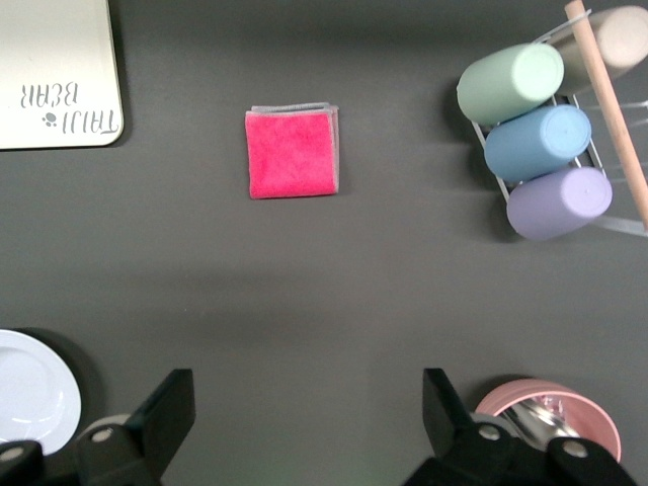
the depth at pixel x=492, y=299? Around 574 mm.
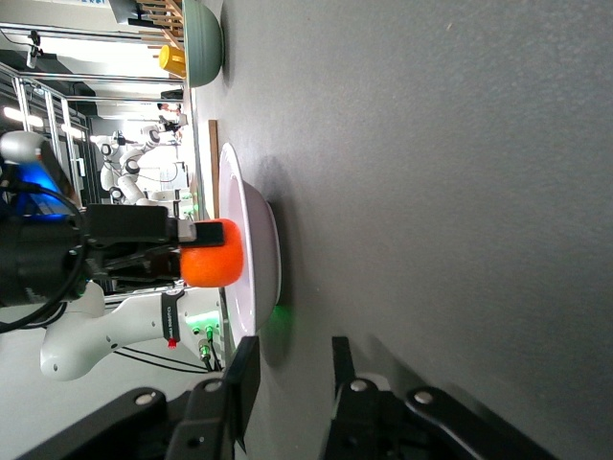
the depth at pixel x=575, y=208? Around 78 mm.
